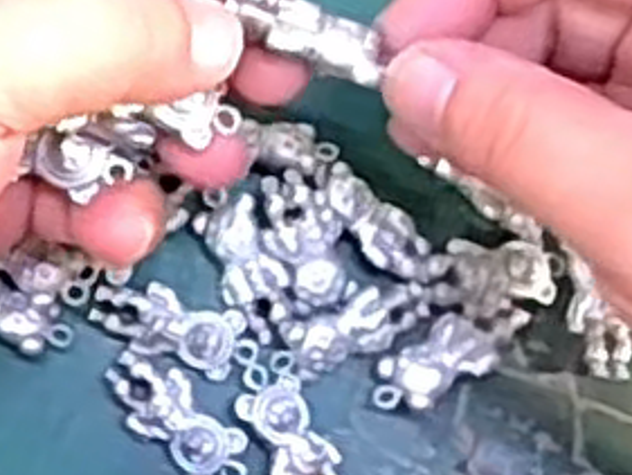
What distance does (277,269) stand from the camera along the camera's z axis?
11.17 inches

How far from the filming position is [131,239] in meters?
0.230

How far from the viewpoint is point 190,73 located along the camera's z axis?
22.3cm

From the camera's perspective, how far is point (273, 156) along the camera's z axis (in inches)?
11.20

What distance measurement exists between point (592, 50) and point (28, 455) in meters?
0.134

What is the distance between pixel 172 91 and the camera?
22.2 centimetres

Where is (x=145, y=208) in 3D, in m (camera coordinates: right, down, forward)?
(-0.028, -0.005, 0.230)

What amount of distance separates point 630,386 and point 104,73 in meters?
0.144

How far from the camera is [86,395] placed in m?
0.282

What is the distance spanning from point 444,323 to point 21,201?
9.2 centimetres

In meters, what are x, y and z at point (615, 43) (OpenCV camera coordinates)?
(0.052, -0.034, 0.254)

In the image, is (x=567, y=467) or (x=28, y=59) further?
(x=567, y=467)

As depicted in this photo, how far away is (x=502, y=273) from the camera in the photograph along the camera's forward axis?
0.956 ft

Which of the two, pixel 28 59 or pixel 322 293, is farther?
pixel 322 293

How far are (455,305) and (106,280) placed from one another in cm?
7.0

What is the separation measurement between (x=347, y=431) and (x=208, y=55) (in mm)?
98

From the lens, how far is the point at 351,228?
0.286m

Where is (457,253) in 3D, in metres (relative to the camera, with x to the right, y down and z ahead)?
(0.028, 0.003, 0.289)

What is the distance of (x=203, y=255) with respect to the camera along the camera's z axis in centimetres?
28.8

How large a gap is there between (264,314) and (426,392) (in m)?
0.035

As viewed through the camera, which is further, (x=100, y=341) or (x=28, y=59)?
(x=100, y=341)
